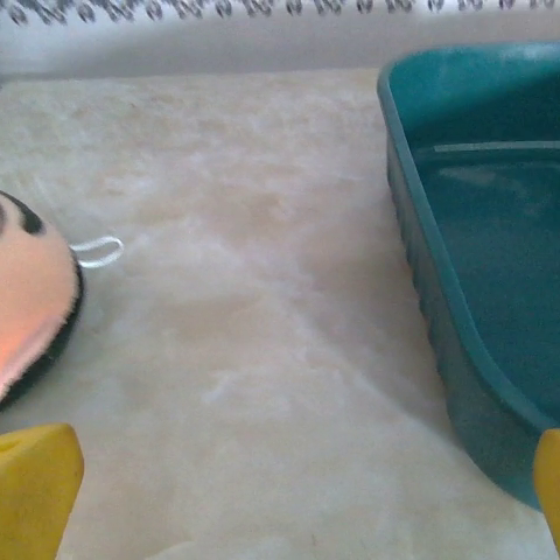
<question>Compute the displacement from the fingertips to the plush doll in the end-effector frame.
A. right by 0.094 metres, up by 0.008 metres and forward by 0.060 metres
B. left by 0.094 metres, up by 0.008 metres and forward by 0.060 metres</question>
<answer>B. left by 0.094 metres, up by 0.008 metres and forward by 0.060 metres</answer>
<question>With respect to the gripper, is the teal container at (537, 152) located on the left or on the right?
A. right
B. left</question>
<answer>A. right</answer>
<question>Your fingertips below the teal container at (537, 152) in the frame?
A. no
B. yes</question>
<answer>B. yes</answer>
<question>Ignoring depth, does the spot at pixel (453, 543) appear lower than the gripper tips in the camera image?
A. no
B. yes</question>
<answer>B. yes</answer>
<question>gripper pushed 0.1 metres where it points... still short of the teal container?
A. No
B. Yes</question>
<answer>B. Yes</answer>
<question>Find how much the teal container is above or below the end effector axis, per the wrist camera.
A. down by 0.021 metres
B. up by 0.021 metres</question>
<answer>B. up by 0.021 metres</answer>
